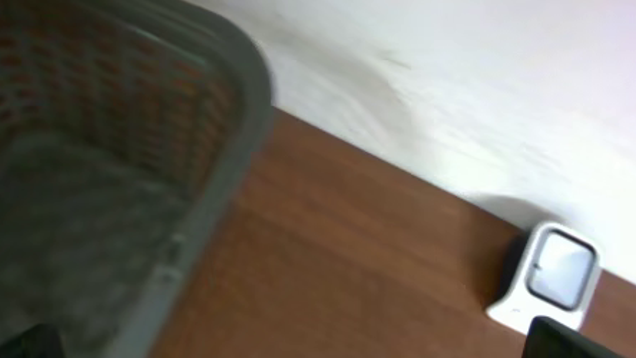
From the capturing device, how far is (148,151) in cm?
48.8

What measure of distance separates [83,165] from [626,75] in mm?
551

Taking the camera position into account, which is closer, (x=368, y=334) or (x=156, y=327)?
(x=156, y=327)

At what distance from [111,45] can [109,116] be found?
0.367 feet

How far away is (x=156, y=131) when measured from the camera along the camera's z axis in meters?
0.447

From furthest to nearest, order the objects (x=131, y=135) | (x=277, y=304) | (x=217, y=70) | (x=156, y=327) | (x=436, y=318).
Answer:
(x=436, y=318) → (x=277, y=304) → (x=131, y=135) → (x=217, y=70) → (x=156, y=327)

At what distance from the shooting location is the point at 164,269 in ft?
0.829

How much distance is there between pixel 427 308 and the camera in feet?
1.900

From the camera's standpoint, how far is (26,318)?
438 mm

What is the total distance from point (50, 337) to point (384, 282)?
0.518 meters

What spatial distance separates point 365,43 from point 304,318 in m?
0.315

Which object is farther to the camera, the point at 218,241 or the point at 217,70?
the point at 218,241

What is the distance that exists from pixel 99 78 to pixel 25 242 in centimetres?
19.8

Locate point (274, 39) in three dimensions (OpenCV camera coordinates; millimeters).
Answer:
(-52, -164, 546)

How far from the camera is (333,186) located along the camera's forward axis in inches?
24.33

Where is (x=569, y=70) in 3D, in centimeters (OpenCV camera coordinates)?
(23.1, -9.9, 43.7)

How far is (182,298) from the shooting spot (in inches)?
20.11

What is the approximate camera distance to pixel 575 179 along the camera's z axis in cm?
55.0

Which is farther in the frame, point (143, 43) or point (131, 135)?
point (131, 135)

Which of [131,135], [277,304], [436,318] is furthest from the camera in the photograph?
[436,318]

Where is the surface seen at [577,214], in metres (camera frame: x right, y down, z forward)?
(0.327, 0.044, 0.597)

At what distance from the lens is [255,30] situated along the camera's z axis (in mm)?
543

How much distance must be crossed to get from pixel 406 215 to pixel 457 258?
3.43 inches
